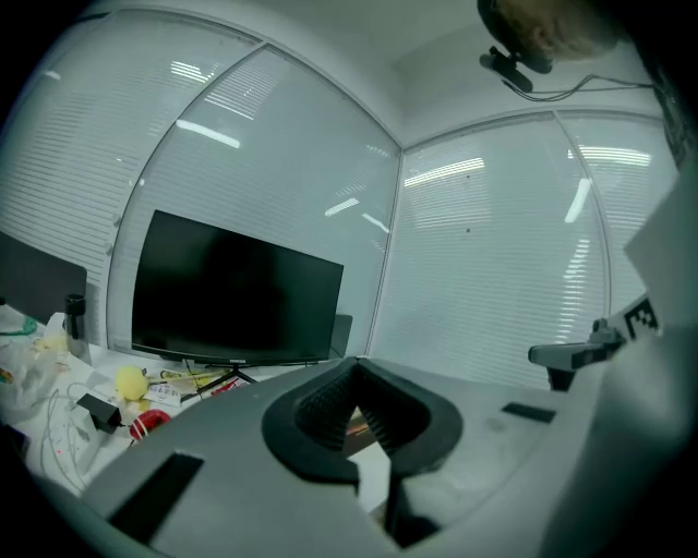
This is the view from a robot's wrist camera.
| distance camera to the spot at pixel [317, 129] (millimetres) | 683 |
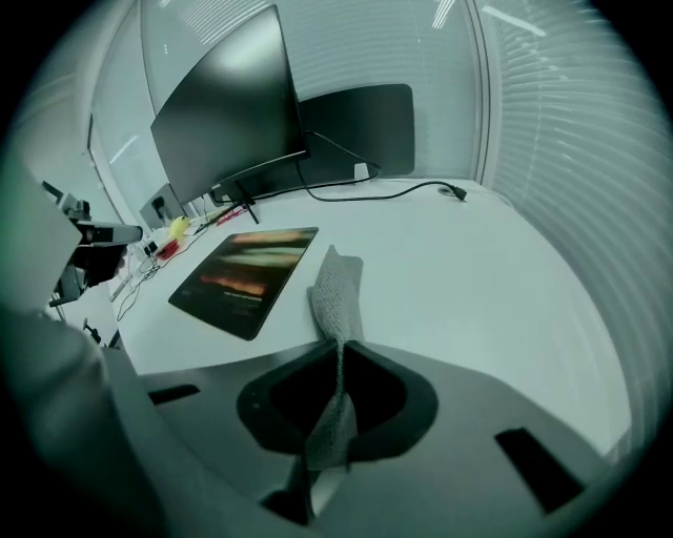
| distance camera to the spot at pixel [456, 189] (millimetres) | 262 |
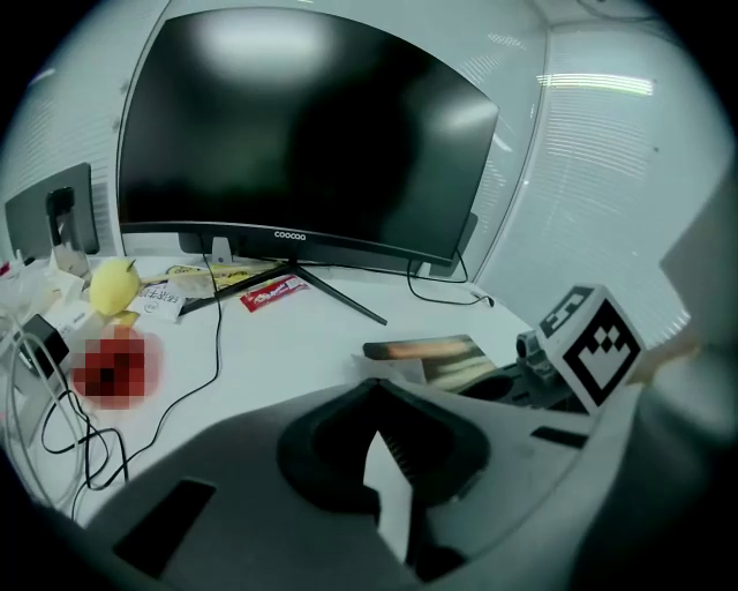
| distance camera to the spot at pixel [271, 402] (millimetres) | 143 |
